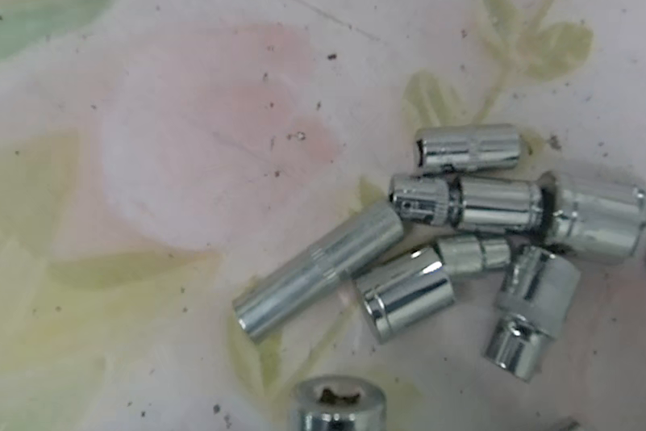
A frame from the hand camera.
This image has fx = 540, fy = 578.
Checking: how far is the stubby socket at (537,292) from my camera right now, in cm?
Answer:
About 13.5 cm from the camera.
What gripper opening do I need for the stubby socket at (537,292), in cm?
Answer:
My estimate is 1.6 cm.
